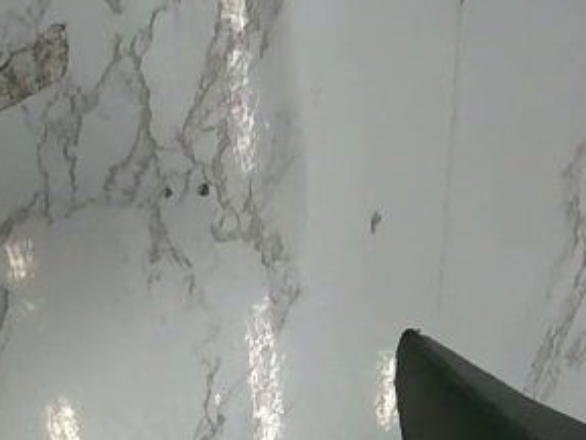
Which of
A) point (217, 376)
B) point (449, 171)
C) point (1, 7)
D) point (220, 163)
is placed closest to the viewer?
point (1, 7)

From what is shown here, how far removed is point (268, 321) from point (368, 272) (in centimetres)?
3.3

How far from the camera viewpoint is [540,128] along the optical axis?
0.242m

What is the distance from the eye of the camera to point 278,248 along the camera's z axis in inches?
7.47

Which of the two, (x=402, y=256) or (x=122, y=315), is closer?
(x=122, y=315)

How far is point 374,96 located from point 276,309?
5.6cm

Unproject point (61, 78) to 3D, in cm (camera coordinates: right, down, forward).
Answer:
(-4.1, -2.5, 13.8)

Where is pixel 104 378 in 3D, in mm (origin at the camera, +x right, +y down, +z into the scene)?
(-41, 35, 169)

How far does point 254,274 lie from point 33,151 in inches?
2.60

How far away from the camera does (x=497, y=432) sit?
0.102 metres

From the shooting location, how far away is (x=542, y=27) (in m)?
0.224

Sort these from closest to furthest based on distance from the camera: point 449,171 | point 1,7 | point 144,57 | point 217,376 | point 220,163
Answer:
point 1,7 < point 144,57 < point 220,163 < point 217,376 < point 449,171

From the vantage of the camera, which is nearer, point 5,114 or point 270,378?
point 5,114

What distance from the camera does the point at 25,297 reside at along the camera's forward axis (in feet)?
0.489

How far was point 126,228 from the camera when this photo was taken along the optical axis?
0.521 feet

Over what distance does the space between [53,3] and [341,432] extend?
0.154 m

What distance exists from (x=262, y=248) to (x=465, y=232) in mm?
76

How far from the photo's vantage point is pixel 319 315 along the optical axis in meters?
0.209

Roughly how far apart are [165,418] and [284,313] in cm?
4.0

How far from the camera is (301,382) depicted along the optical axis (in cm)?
21.4

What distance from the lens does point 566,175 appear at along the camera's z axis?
261 mm

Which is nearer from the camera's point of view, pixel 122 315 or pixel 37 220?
pixel 37 220

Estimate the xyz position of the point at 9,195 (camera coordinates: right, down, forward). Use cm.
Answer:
(-5.1, -0.4, 13.9)
